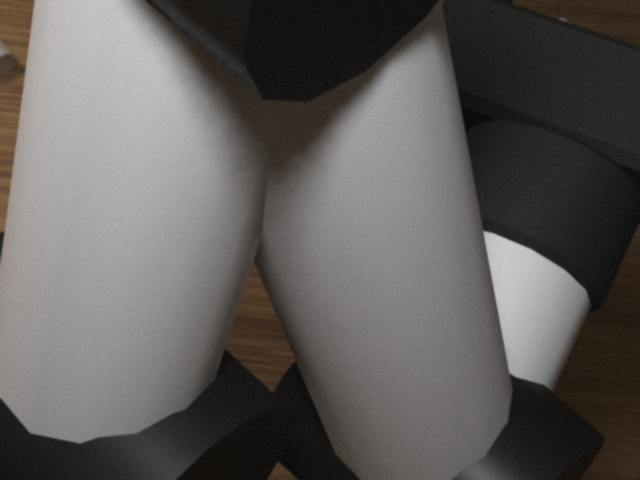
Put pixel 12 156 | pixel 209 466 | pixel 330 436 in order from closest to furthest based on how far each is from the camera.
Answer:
pixel 209 466, pixel 330 436, pixel 12 156

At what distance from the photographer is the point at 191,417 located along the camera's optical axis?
0.41m

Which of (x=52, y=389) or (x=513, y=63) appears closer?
(x=52, y=389)

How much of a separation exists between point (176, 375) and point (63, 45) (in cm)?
11.0

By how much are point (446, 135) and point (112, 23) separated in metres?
0.10

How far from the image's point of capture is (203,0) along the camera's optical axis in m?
0.26

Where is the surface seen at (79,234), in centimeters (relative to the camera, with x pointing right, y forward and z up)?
(-5.6, 34.6, 0.1)

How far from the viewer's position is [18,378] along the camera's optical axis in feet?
1.31

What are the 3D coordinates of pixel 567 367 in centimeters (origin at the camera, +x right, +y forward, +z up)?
(24.8, 150.3, -12.8)

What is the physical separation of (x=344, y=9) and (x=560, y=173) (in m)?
0.25

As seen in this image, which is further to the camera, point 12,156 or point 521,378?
point 12,156

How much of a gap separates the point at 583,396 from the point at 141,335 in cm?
116.7

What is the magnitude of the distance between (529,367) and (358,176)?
0.621 feet

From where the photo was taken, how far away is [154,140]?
31.8 centimetres

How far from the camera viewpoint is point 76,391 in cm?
38.9

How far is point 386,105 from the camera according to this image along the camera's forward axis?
13.02 inches

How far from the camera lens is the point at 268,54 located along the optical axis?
0.27 metres

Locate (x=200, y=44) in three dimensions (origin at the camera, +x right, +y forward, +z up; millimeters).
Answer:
(-23, 284, 37)

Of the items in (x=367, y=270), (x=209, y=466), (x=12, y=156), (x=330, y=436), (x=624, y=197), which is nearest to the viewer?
(x=367, y=270)

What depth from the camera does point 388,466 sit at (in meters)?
0.47

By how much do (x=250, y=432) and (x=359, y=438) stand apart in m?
0.05

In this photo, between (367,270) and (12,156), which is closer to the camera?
(367,270)

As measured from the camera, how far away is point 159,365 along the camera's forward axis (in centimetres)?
38.2
